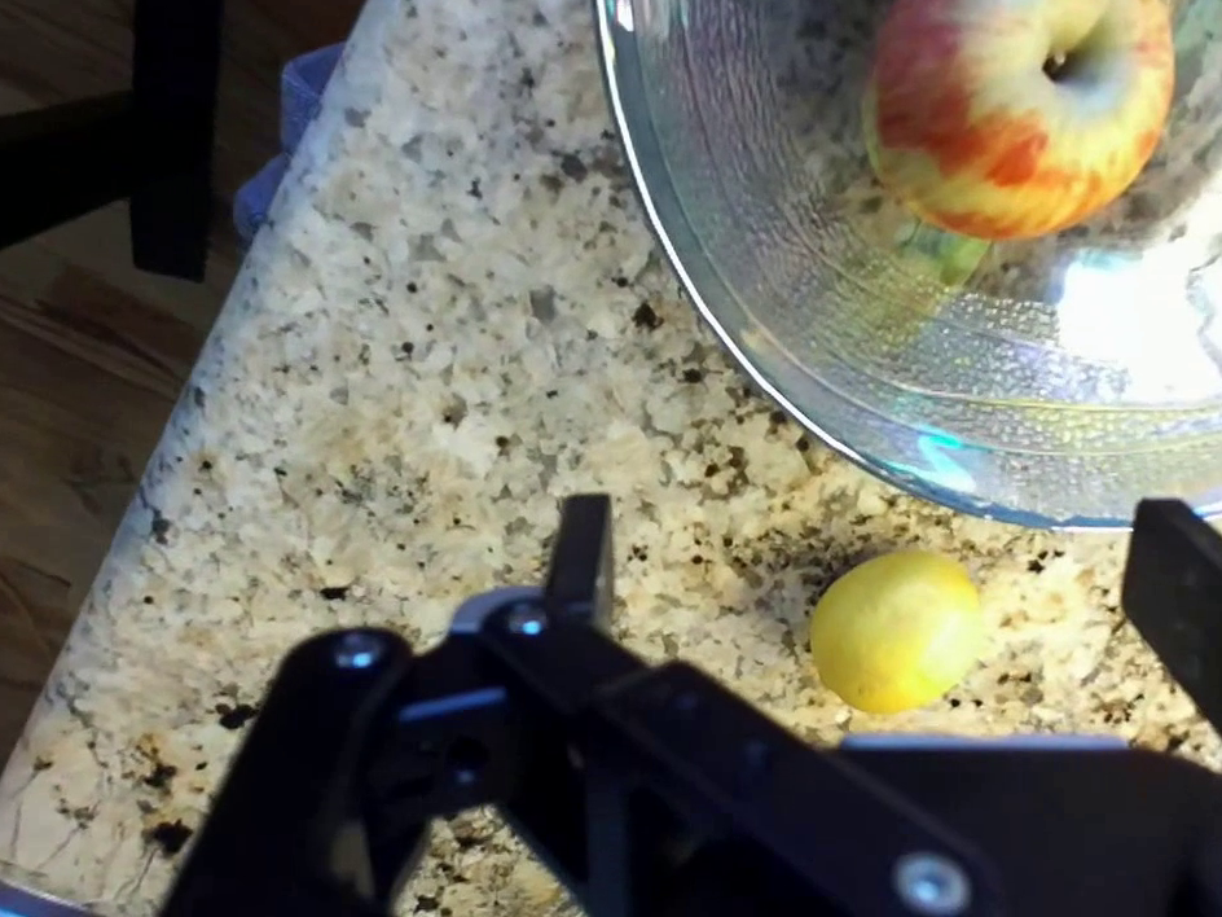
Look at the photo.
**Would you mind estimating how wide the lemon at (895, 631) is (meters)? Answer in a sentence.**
I'd say 0.068m.

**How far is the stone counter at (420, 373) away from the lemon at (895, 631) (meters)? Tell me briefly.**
Estimated: 0.197m.

